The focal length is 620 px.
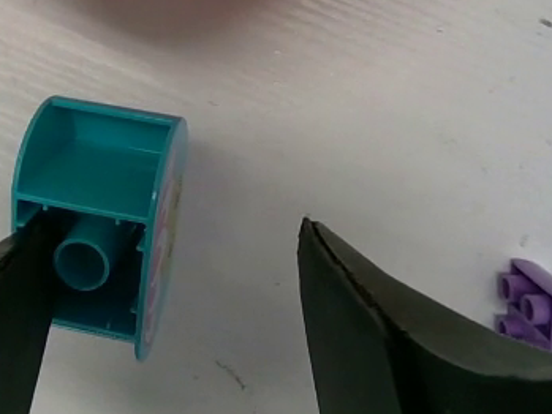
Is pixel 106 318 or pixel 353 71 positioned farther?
pixel 353 71

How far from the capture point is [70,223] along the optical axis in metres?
0.139

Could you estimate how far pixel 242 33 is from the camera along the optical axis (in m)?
0.198

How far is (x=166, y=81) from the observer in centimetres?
20.0

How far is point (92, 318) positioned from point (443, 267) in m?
0.130

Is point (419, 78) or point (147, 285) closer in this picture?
point (147, 285)

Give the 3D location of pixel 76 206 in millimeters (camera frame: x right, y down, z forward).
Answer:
(-42, 0, 127)

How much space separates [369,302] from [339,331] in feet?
0.055

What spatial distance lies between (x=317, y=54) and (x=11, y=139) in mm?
106

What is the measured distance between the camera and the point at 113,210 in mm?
128

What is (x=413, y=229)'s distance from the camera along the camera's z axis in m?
0.222

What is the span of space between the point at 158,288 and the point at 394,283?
77mm

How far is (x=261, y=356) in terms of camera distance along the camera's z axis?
0.232m

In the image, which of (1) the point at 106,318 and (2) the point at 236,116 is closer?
(1) the point at 106,318

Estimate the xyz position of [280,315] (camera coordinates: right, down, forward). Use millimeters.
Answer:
(1, 39, 227)

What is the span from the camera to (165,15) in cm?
19.4

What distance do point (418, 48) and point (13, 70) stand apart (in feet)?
0.437

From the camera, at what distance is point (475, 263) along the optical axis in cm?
22.8

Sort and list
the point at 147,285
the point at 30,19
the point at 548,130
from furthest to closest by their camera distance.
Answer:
the point at 548,130, the point at 30,19, the point at 147,285

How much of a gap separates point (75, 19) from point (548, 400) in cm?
18.3

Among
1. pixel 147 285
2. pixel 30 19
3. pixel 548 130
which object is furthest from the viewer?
pixel 548 130

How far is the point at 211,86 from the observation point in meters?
0.202

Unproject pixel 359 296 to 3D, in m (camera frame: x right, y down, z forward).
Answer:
(0.013, 0.014, 0.101)
